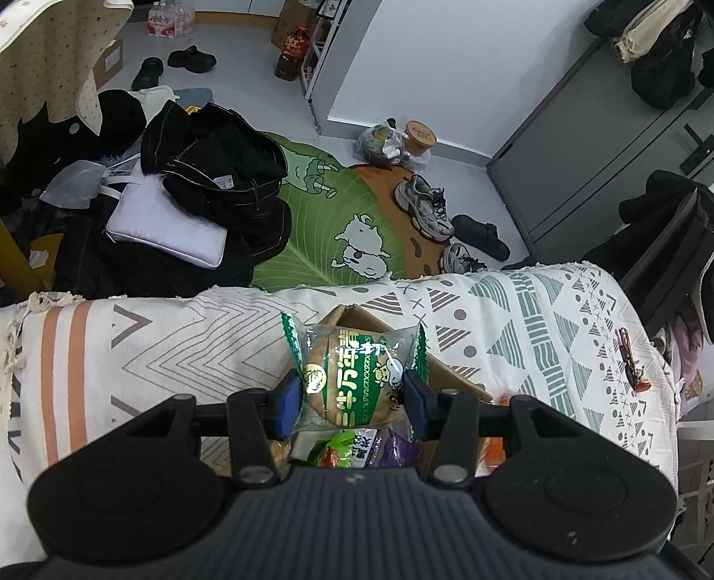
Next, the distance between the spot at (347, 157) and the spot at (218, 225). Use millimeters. About 626 millimeters, straight-line.
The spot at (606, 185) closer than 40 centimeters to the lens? no
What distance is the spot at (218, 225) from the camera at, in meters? The spot at (218, 225) sits about 0.714 meters away.
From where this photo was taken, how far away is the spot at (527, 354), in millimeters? It's about 409 millimeters away.
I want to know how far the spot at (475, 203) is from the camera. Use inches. 53.2 inches, roughly.
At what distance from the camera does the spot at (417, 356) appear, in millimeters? I'd estimate 159 millimeters.
